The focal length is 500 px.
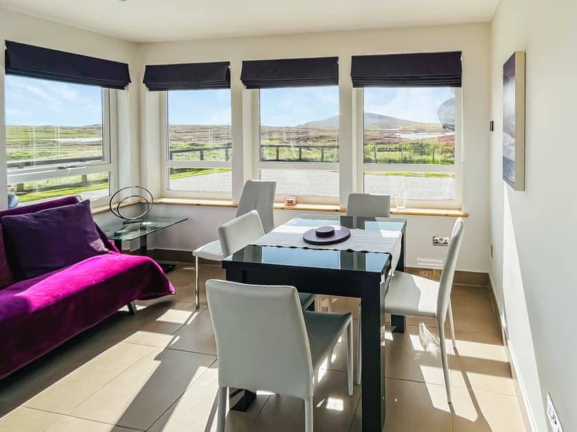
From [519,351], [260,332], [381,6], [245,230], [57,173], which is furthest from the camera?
[57,173]

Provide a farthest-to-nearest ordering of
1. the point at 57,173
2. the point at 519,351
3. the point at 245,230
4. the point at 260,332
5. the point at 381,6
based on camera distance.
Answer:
the point at 57,173, the point at 381,6, the point at 245,230, the point at 519,351, the point at 260,332

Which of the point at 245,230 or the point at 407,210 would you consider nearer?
the point at 245,230

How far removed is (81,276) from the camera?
11.3 feet

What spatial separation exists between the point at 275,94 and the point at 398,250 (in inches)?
108

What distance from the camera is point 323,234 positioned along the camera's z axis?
3000mm

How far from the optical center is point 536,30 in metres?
2.19

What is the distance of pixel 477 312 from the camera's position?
392 centimetres

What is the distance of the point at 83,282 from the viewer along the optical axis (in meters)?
3.36

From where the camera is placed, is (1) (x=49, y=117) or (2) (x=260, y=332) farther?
(1) (x=49, y=117)

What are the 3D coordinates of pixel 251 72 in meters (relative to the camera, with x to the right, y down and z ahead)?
(-0.37, -1.42, 4.95)

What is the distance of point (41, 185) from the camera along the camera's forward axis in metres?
4.51

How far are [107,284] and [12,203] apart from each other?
4.03ft

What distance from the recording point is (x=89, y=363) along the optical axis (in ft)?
10.3

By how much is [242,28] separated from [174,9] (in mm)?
830

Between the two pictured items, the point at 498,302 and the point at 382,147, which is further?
the point at 382,147

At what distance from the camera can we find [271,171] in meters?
5.33

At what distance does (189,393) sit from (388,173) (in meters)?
3.03

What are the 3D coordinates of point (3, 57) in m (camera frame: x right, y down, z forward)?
(-2.21, -1.23, 3.88)

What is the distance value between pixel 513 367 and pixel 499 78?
82.6 inches

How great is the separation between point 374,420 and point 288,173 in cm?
332

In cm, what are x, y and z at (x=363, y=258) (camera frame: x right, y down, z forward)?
(38, 21, 253)

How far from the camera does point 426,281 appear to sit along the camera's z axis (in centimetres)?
314
